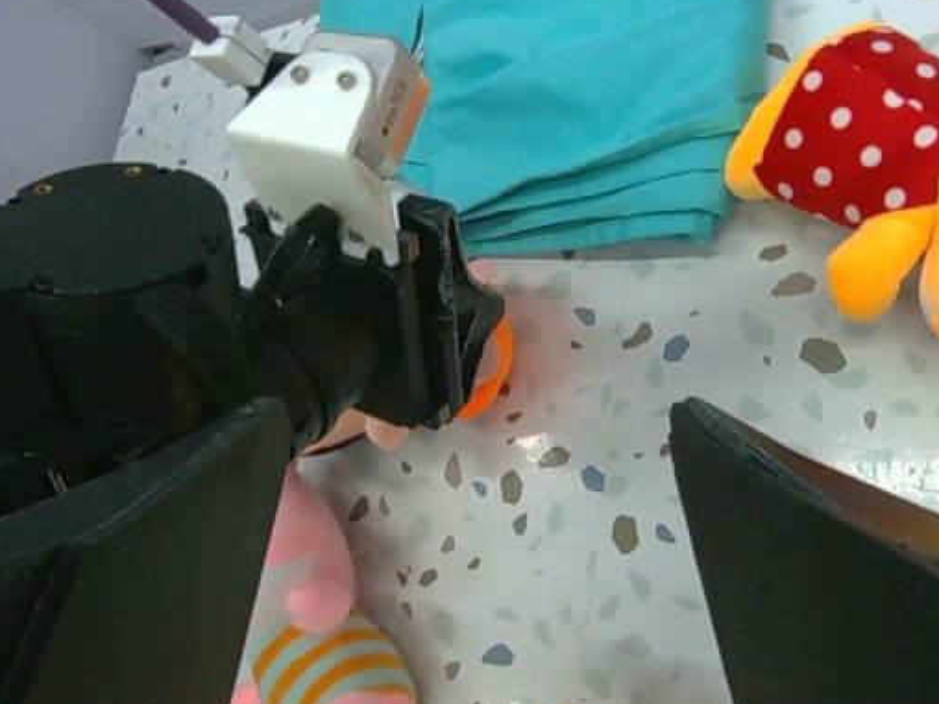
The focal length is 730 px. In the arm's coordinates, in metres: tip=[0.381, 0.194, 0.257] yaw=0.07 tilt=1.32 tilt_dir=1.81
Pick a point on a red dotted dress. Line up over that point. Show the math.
Red dotted dress: at (912, 167)
Where the gripper would land: (757, 531)
Gap right in the image ≈ 0.093 m
Gap up in the image ≈ 0.124 m
Image right, in the arm's axes = (cos(yaw), sin(yaw)) = (cos(0.07), sin(0.07)) = (0.998, 0.070)
Image up, in the arm's axes = (-sin(yaw), cos(yaw)) = (-0.070, 0.998)
Move = gap right · image right + gap up · image up = 0.093 · (0.998, 0.070) + 0.124 · (-0.070, 0.998) = (0.084, 0.130) m
New position = tip + move = (0.381, 0.194) + (0.084, 0.130) = (0.465, 0.324) m
Distance to move = √(0.084² + 0.130²) = 0.155 m
Lined up before the move (within 0.02 m)? 0.155 ≥ 0.02, so no
